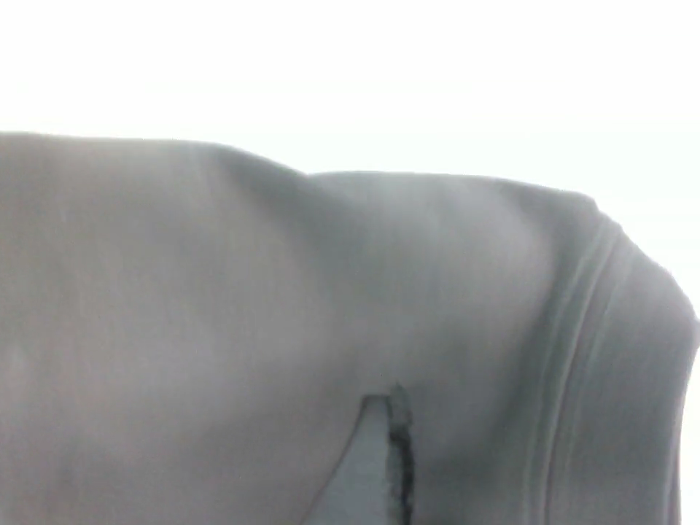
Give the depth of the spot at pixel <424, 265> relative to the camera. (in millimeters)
157 mm from the camera.

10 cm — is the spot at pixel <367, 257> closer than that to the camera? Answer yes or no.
no

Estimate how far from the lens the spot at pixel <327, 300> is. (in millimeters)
Its depth is about 161 mm.

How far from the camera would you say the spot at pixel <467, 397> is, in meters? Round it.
I'd estimate 0.15 m.

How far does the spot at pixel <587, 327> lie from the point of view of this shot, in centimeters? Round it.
That's 15 cm.

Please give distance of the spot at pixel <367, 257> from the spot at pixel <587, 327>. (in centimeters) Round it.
It's about 5 cm.

